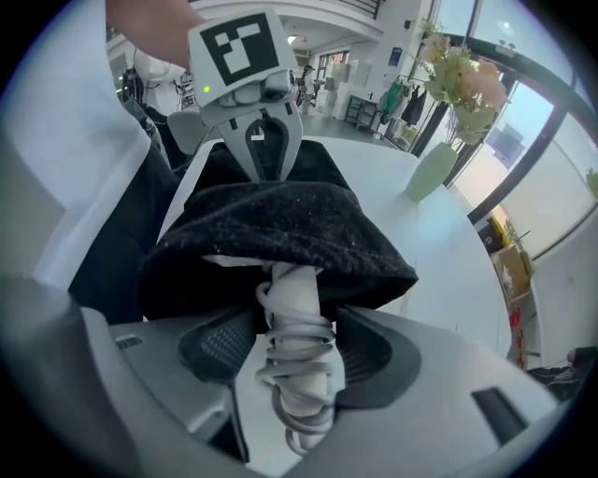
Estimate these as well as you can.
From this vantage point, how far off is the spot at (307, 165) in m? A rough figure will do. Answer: 0.24 meters.
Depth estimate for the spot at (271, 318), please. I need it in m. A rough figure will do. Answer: 0.08 meters.
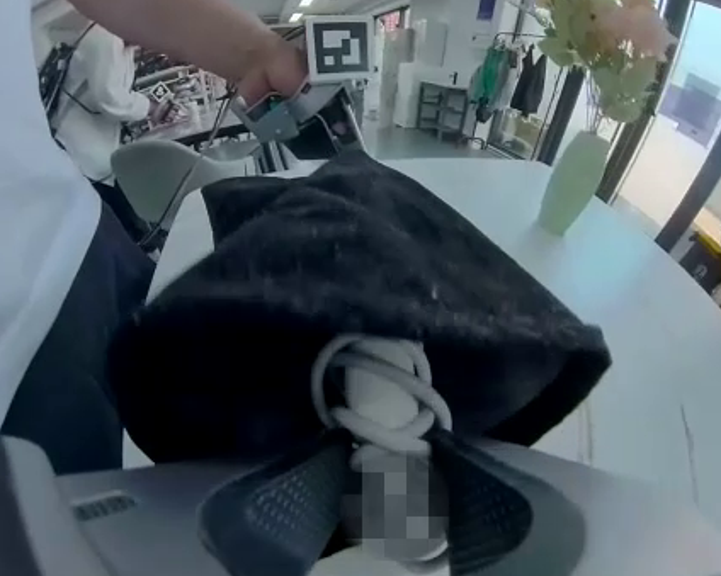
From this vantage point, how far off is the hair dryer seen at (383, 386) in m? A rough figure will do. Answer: 0.10 meters.
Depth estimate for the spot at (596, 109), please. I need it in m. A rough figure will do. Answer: 0.18 meters.
